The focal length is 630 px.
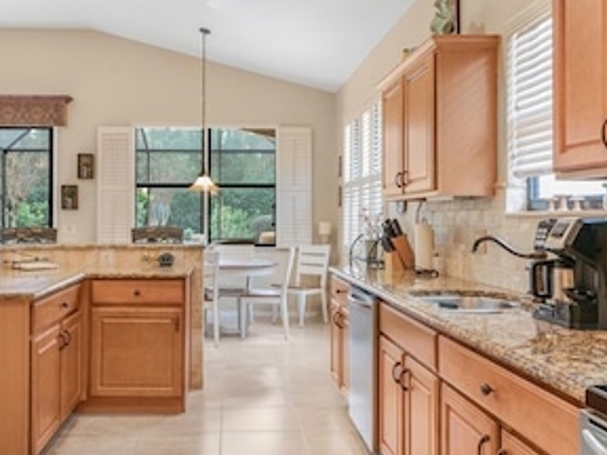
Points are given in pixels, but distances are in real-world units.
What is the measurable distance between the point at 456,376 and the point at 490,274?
4.50 feet

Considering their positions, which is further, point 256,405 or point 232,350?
point 232,350

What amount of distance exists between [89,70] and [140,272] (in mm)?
4408

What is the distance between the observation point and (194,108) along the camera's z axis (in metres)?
7.75

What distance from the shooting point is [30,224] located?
296 inches

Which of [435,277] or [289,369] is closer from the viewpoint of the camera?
[435,277]

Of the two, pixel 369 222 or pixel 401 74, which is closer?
pixel 401 74

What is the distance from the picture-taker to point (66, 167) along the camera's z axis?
24.7ft

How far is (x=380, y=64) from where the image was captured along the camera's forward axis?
19.2ft

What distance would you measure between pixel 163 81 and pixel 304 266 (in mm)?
2871

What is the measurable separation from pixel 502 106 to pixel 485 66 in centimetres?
22

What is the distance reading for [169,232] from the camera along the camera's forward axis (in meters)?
5.81

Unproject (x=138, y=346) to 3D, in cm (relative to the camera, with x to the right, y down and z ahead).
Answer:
(-107, 76, 399)

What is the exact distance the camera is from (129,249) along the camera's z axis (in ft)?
15.0

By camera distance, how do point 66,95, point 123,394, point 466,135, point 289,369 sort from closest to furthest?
point 466,135
point 123,394
point 289,369
point 66,95

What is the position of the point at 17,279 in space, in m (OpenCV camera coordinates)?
(-1.68, 0.30, 3.56)

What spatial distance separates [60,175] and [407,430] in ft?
20.1

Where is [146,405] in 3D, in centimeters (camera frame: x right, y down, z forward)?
(-103, 115, 404)

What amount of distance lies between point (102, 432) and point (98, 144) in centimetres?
466

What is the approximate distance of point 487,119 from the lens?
11.0 feet

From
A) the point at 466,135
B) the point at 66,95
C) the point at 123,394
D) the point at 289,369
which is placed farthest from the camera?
the point at 66,95

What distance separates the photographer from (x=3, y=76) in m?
7.45

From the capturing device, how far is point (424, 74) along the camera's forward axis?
3462mm
